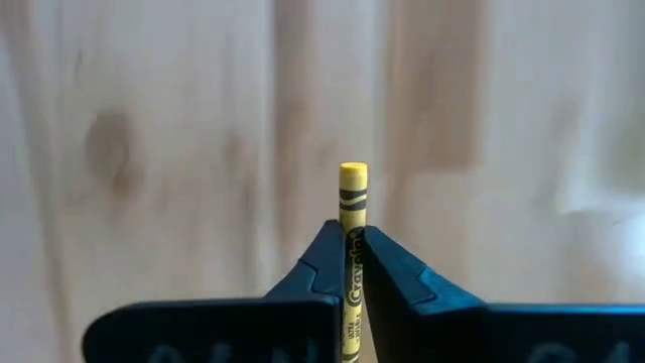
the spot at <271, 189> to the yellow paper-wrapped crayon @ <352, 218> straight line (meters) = 0.05
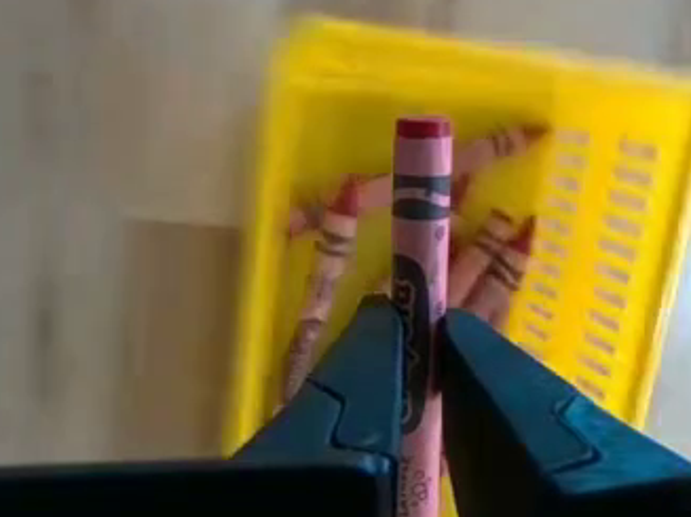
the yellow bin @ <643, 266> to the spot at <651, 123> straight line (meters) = 0.04
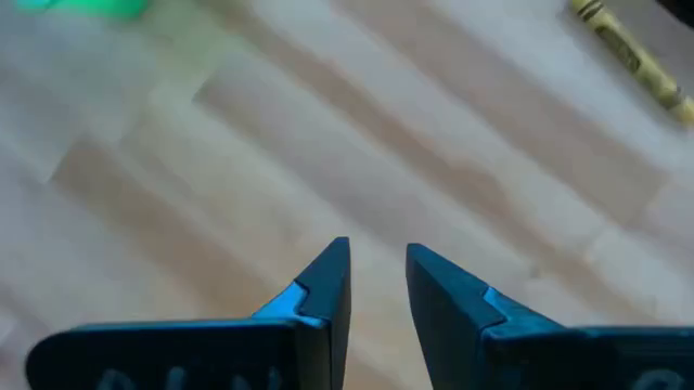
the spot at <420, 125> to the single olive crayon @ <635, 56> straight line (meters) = 0.11
